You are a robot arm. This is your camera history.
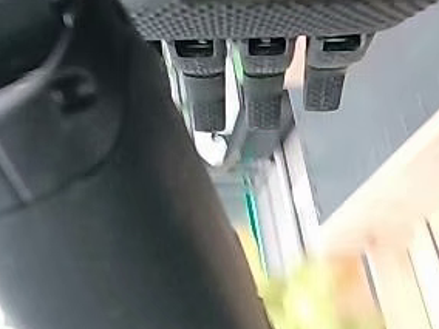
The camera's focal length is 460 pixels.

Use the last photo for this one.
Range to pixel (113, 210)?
Pixel (113, 210) lies at roughly 6.1 cm from the camera.
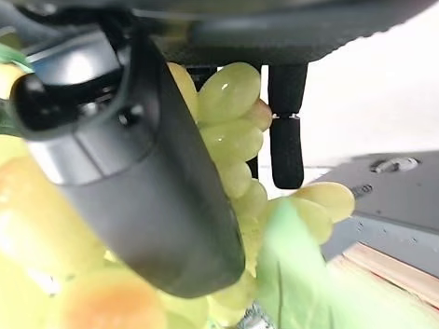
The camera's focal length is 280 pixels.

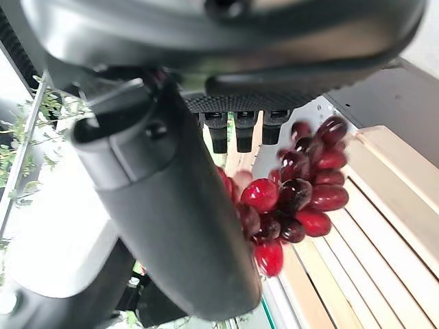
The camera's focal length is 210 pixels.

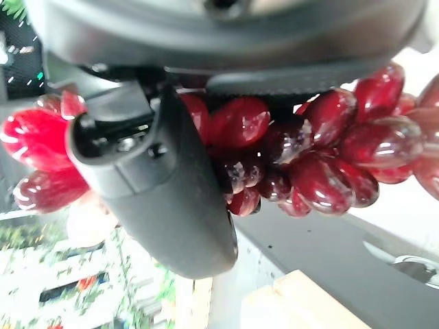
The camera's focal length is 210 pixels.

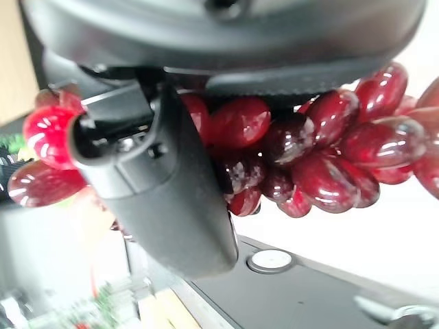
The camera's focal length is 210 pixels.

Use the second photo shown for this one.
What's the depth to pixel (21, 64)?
The camera is separated from pixel (21, 64) by 19.0 cm.
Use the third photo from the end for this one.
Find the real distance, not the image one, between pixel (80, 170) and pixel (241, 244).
Between pixel (80, 170) and pixel (241, 244), the distance is 11.6 cm.
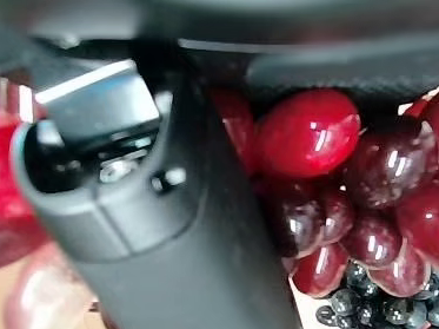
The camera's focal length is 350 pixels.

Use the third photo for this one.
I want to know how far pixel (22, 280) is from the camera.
Pixel (22, 280) has a depth from the camera of 11.1 cm.
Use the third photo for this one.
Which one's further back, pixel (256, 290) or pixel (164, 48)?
In terms of distance to the camera, between pixel (256, 290) and pixel (164, 48) the larger belongs to pixel (256, 290).
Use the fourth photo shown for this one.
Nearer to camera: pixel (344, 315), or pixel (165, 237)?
The nearer to the camera, of pixel (344, 315) and pixel (165, 237), is pixel (165, 237).
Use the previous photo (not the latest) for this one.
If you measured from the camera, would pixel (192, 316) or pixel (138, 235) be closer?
Of the two, pixel (192, 316) and pixel (138, 235), the one nearest the camera is pixel (138, 235).
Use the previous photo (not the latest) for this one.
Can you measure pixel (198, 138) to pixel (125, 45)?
distance from pixel (198, 138) to pixel (125, 45) is roughly 2.9 cm
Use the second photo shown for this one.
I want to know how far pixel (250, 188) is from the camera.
Pixel (250, 188) appears at a camera distance of 12.3 cm.
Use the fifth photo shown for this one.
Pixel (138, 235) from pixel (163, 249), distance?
The estimated distance from pixel (163, 249) to pixel (138, 235) is 0.9 cm.
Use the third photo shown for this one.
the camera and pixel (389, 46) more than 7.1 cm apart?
No.
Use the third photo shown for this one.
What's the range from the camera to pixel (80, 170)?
Pixel (80, 170) appears at a camera distance of 13.4 cm.
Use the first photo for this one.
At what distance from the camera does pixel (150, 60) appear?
The range from the camera to pixel (150, 60) is 6.4 cm.
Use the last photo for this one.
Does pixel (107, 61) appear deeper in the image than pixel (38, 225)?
No.
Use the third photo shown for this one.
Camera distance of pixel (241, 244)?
Relative to the camera, pixel (241, 244) sits at a depth of 8.1 cm.
